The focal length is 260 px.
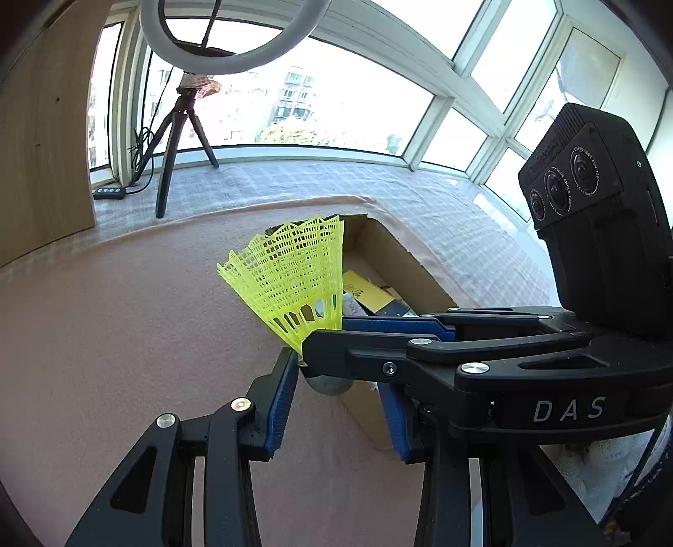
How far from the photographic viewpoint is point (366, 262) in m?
0.388

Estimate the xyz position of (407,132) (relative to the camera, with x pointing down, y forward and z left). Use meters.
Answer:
(-0.553, 0.784, -0.250)

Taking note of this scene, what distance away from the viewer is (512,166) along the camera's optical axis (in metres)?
1.171

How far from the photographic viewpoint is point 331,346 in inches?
3.82

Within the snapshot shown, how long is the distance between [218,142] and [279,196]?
0.702ft

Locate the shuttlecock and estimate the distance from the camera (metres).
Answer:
(290,282), 0.107 metres

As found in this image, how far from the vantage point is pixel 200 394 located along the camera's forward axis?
0.642 feet

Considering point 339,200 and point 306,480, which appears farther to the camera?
point 339,200

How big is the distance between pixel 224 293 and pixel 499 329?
0.266 metres

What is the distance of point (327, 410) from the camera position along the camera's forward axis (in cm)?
23.1

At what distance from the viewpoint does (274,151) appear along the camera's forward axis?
53.8cm

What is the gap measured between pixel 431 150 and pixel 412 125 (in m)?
0.245

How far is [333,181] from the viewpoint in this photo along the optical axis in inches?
22.16

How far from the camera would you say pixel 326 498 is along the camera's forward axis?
0.172 m

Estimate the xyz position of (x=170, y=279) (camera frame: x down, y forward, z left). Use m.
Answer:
(-0.009, 0.255, 0.195)

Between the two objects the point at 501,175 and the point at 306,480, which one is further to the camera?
the point at 501,175

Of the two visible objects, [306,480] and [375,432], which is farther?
[375,432]

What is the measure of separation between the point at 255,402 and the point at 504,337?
106 millimetres
